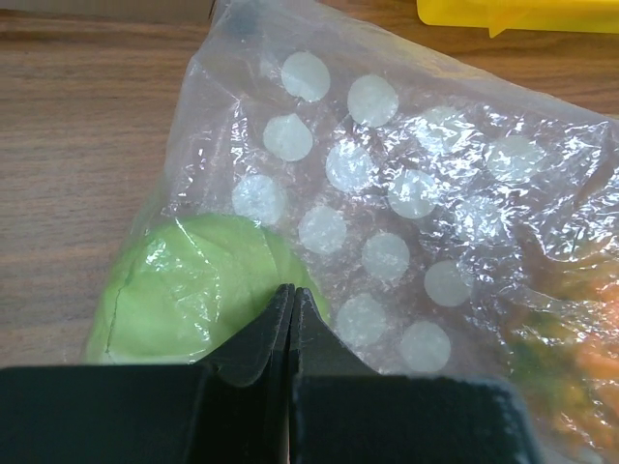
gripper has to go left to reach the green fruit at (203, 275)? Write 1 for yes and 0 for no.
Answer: 1
